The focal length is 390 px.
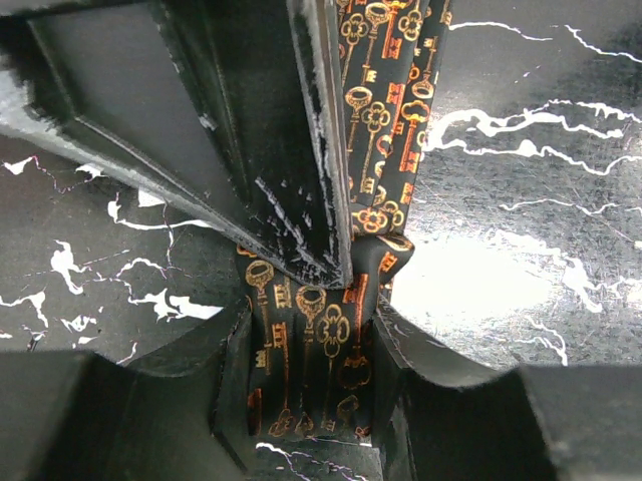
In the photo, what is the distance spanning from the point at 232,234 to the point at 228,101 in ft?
0.11

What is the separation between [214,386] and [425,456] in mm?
37

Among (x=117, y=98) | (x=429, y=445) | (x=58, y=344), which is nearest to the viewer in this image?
(x=429, y=445)

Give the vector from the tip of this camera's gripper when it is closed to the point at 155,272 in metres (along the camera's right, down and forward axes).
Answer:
(-0.066, -0.008, 0.010)

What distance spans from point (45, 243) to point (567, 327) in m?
0.22

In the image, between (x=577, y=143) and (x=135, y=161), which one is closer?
(x=135, y=161)

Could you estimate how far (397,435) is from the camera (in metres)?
0.08

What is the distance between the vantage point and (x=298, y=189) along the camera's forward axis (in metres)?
0.09

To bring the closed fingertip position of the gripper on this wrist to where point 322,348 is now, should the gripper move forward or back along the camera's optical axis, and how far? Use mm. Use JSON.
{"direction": "back", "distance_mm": 28}

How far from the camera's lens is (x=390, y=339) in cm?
9.3

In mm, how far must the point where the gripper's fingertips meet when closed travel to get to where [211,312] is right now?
44

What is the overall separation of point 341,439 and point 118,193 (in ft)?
0.44

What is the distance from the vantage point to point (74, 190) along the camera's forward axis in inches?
6.45

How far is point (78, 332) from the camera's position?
157 millimetres

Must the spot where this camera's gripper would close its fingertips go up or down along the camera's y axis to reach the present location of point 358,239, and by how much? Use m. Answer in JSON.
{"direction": "up", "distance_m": 0.021}

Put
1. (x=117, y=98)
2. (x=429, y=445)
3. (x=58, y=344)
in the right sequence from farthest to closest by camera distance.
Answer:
1. (x=58, y=344)
2. (x=117, y=98)
3. (x=429, y=445)

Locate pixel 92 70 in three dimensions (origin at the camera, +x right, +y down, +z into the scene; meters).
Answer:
(-0.047, -0.035, 0.078)

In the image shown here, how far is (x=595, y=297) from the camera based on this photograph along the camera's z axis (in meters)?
0.16

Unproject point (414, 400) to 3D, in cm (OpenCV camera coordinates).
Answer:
(1.5, 2.6, 6.5)

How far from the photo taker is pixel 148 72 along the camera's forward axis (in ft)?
0.25

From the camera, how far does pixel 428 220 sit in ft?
0.53

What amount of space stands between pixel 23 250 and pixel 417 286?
16.4 cm

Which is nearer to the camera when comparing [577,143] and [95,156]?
[95,156]

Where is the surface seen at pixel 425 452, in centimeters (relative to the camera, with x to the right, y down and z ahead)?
(1.7, 3.4, 6.4)

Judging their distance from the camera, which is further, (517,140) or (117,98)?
(517,140)

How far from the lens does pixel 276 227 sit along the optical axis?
0.324 ft

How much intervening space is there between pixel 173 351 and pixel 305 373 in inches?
1.96
